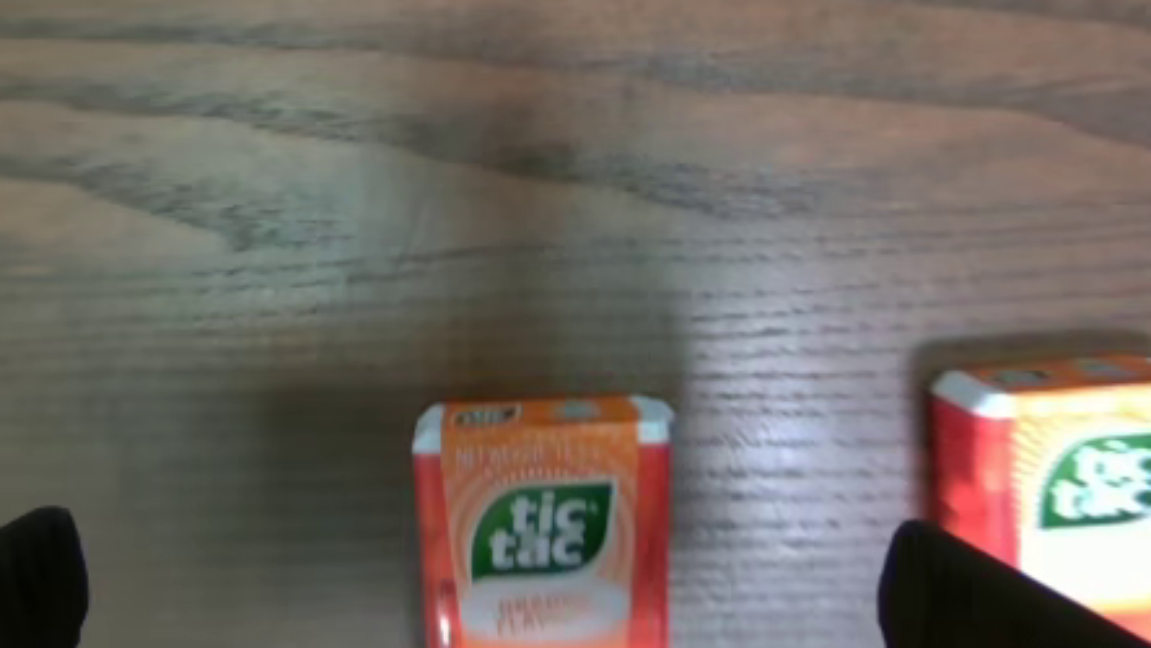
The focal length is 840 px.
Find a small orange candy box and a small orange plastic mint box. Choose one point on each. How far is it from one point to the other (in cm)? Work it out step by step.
Small orange candy box: pixel (1079, 441), depth ≈ 12.2 cm
Small orange plastic mint box: pixel (537, 467), depth ≈ 12.4 cm
Offset in the image plane ≈ 8.0 cm
Depth offset = 12.4 - 12.2 = 0.2 cm
Distance = √(offset in the image plane² + depth offset²) = √(8.0² + 0.2²) = 8.0 cm
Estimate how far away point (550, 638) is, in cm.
12.7
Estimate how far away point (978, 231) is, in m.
0.134
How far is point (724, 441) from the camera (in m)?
0.138
